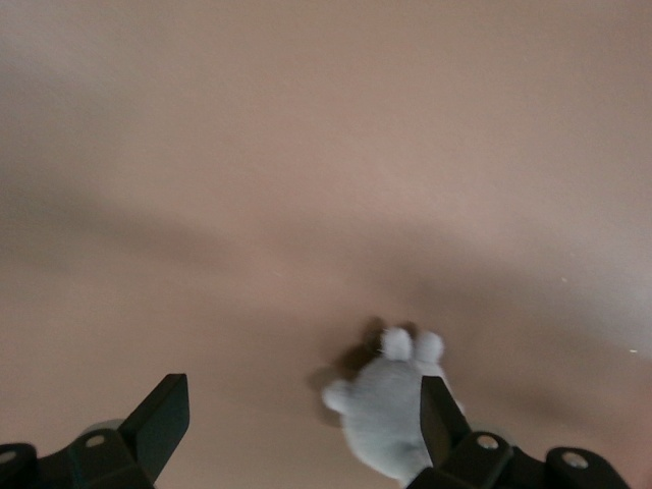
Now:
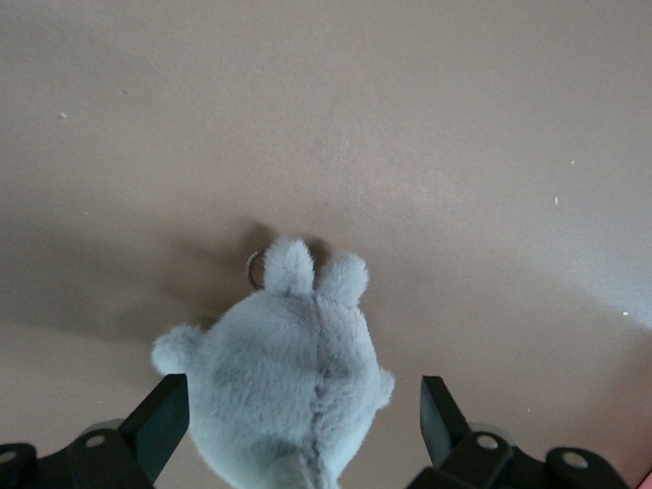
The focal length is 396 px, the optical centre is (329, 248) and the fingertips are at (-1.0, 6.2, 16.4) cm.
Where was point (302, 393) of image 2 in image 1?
[413, 416]
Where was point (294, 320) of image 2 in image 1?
[403, 375]
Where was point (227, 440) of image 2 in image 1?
[374, 444]
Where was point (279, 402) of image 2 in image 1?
[401, 422]
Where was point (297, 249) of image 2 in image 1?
[400, 334]
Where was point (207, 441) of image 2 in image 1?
[361, 445]
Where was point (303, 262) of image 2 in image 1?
[404, 341]
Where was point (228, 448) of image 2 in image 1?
[375, 448]
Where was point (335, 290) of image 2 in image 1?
[423, 355]
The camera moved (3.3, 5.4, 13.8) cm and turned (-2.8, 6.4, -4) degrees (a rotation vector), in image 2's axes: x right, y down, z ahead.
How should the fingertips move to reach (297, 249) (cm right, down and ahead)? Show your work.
Match in image 1: (400, 334)
Lens distortion: small
Without the rotation = (400, 334) rotated by (2.8, -6.4, 4) degrees = (349, 316)
Shift in y = 316 - 249 = 67 px
Pixels from centre = 316 - 248 = 68 px
Depth = (focal length * move down - pixels from centre * move ahead) / shift = (396 * 5.4 - 68 * 13.8) / 67 = (2138.4 - 938.4) / 67 = 1200 / 67 = 17.9 cm
Right of the camera = (x - centre x) * depth / focal length = (297 - 329) * 17.9 / 396 = -1.4 cm
Down from the camera = (y - centre y) * depth / focal length = (249 - 248) * 17.9 / 396 = 0.0 cm
Offset = (right, down, depth) - fingertips = (-1.4, 0.0, 17.9) - (-1.0, 6.2, 16.4) = (-0.4, -6.2, 1.5) cm
Between the fingers? no
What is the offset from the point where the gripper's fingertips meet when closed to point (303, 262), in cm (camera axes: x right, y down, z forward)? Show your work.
Match in image 1: (404, 341)
Lens distortion: small
Without the rotation = (404, 341) rotated by (2.8, -6.4, 4) degrees = (353, 323)
Shift in y = 323 - 262 = 61 px
Pixels from centre = 323 - 248 = 75 px
Depth = (focal length * move down - pixels from centre * move ahead) / shift = (396 * 5.4 - 75 * 13.8) / 61 = (2138.4 - 1035) / 61 = 1103.4 / 61 = 18.1 cm
Right of the camera = (x - centre x) * depth / focal length = (303 - 329) * 18.1 / 396 = -1.2 cm
Down from the camera = (y - centre y) * depth / focal length = (262 - 248) * 18.1 / 396 = 0.6 cm
Offset = (right, down, depth) - fingertips = (-1.2, 0.6, 18.1) - (-1.0, 6.2, 16.4) = (-0.2, -5.6, 1.7) cm
Between the fingers? no
